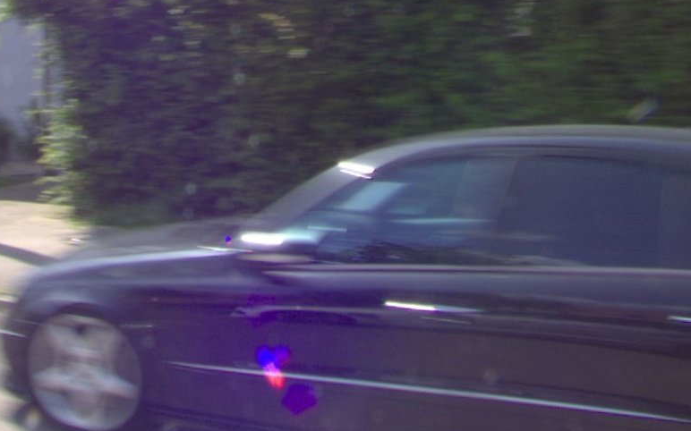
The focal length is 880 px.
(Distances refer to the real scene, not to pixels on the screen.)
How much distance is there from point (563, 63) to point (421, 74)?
1306 millimetres

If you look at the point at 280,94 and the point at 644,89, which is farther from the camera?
the point at 280,94

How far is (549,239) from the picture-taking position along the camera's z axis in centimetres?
331

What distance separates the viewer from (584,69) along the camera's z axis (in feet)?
28.9

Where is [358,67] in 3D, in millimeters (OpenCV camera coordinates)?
(124, -1491, 9315)

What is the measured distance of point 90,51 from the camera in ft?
33.7

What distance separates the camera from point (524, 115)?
347 inches

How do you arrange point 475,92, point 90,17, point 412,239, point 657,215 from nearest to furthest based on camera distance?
point 657,215 → point 412,239 → point 475,92 → point 90,17

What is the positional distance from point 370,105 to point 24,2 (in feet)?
14.6

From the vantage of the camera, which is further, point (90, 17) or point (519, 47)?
point (90, 17)

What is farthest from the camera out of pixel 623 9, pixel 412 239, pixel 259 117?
pixel 259 117

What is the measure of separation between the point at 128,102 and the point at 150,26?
1014 mm

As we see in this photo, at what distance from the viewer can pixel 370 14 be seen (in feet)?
30.6

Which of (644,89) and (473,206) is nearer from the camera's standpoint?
(473,206)

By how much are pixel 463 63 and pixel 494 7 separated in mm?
607

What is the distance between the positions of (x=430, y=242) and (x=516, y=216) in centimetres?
170

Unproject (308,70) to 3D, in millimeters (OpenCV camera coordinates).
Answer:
(-396, -1476, 9341)

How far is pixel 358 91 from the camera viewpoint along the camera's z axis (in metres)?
9.88

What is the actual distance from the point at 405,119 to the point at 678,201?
20.3ft

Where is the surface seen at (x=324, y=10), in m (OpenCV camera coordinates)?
(-0.22, -2.13, 9.48)

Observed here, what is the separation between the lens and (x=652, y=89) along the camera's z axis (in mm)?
8368

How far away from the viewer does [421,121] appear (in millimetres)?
8953

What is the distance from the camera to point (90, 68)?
10.5m
